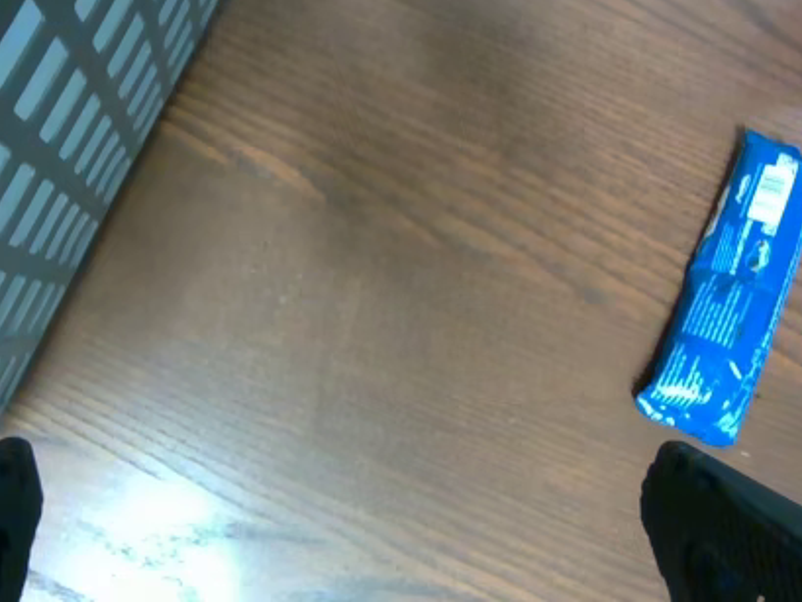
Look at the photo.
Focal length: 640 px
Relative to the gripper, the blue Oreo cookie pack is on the right.
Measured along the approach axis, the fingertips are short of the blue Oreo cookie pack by 25.9 centimeters.
